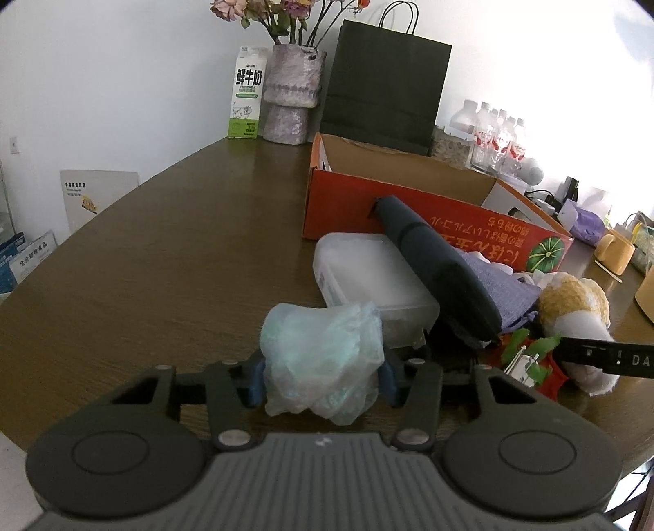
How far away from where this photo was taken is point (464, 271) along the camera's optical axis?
0.15m

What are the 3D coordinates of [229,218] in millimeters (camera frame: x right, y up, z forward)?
(-104, 59, 318)

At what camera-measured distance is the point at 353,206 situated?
0.907 ft

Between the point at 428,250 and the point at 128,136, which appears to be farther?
the point at 128,136

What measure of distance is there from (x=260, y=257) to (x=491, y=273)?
0.21m

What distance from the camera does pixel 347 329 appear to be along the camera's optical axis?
12.6cm

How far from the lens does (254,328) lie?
197 millimetres

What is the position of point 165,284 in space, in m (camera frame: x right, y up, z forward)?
(-0.124, -0.009, 0.215)

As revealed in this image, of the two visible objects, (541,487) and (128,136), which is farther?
(128,136)

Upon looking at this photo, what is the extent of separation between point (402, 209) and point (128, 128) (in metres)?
0.95

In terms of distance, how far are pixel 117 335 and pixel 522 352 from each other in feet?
0.86

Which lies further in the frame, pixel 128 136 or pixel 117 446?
pixel 128 136

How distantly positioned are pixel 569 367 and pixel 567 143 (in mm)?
915

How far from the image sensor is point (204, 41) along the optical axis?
609mm

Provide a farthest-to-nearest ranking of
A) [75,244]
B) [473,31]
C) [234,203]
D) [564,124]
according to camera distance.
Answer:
[564,124] → [473,31] → [234,203] → [75,244]

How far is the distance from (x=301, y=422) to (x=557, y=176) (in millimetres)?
1050

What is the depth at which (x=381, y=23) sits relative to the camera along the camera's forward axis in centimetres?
54.7

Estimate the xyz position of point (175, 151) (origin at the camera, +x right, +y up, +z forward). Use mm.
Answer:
(-451, 368, 790)

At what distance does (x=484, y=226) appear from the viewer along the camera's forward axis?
28.2 centimetres

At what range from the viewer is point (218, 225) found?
30.2cm

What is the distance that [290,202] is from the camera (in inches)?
14.93

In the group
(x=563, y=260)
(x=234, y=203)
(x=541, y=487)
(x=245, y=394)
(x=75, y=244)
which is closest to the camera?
(x=541, y=487)

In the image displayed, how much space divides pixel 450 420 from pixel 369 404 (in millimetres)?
68
